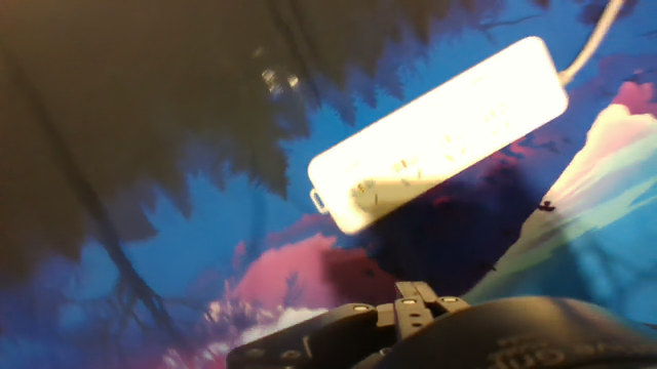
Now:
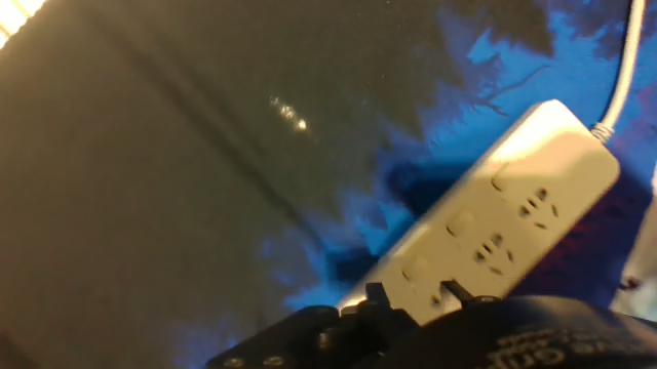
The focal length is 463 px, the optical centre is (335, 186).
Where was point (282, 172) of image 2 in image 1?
[308, 38]
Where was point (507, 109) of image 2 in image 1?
[499, 39]
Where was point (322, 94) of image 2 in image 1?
out of view
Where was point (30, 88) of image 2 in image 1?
out of view
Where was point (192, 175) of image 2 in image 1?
[235, 19]
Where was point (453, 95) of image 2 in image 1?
[460, 16]
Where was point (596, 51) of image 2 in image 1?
[579, 14]
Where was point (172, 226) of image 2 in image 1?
[208, 56]
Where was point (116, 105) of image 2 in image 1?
out of view
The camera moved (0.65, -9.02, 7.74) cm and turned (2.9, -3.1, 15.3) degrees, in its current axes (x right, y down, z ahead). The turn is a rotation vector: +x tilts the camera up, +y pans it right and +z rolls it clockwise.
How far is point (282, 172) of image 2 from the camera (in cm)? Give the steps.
In image 1: (308, 38)
Lens distortion: small
Without the rotation = (308, 38) rotated by (-2.9, 3.1, -15.3) degrees = (299, 72)
Disparity in y = 72 − 172 = -100 px
Pixels from centre = 72 − 186 = -114 px
Depth = (focal length × move down − pixels from centre × move ahead) / disparity = (463 × (-9.02) − (-114) × 7.74) / (-100) = (-4176.26 − (-882.36)) / (-100) = -3293.9 / (-100) = 32.9 cm
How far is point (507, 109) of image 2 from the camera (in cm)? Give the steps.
In image 1: (499, 39)
Lens distortion: small
Without the rotation = (499, 39) rotated by (-2.9, 3.1, -15.3) degrees = (482, 21)
Disparity in y = 21 − 109 = -88 px
Pixels from centre = 21 − 186 = -165 px
Depth = (focal length × move down − pixels from centre × move ahead) / disparity = (463 × (-9.02) − (-165) × 7.74) / (-88) = (-4176.26 − (-1277.1)) / (-88) = -2899.16 / (-88) = 32.9 cm
